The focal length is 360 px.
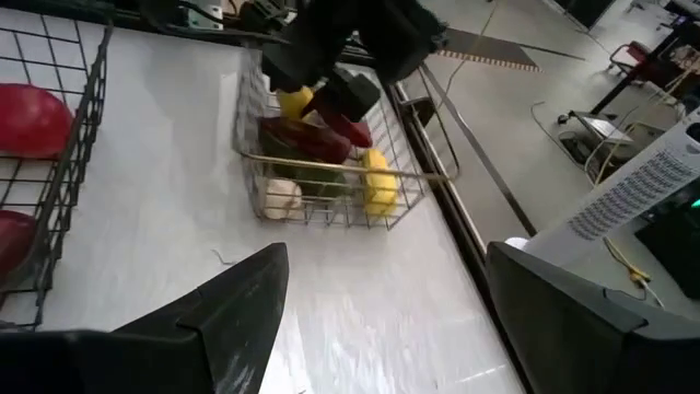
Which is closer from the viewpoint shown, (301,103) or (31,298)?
(31,298)

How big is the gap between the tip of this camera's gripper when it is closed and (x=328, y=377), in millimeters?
257

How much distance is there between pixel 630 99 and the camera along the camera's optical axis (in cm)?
345.3

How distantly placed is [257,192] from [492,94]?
2.819m

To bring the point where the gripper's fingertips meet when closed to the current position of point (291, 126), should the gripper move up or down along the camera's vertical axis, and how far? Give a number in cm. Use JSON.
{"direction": "up", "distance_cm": 10.7}

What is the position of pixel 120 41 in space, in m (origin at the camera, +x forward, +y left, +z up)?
(0.517, 0.340, 0.231)

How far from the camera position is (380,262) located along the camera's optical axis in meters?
0.420

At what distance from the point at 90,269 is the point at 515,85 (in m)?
3.388

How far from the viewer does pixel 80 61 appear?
0.464 metres

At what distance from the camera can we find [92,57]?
0.477 metres

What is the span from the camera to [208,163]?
0.428 metres

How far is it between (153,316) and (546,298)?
0.080 meters

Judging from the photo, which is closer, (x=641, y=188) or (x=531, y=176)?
(x=641, y=188)

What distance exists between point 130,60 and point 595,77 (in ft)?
15.400

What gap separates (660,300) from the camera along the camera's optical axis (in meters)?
1.902

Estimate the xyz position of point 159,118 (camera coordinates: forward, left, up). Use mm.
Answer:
(448, 245, 101)

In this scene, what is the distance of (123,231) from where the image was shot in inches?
13.52

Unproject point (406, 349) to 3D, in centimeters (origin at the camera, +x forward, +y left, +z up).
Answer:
(36.1, -5.4, -15.3)

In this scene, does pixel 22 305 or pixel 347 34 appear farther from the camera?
pixel 347 34

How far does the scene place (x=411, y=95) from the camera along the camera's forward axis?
0.667 metres

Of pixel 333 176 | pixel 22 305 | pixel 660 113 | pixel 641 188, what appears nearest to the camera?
pixel 22 305

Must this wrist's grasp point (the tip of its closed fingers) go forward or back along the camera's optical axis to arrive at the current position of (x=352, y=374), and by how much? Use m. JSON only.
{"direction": "forward", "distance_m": 0.220}

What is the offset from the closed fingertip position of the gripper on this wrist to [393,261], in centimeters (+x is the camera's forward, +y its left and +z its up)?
(31.8, -3.7, -5.5)

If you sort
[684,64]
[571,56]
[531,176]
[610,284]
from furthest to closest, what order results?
1. [571,56]
2. [684,64]
3. [531,176]
4. [610,284]

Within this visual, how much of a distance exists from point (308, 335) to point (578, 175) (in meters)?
2.652

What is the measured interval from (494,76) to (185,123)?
3146 mm

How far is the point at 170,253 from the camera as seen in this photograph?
34.5 centimetres
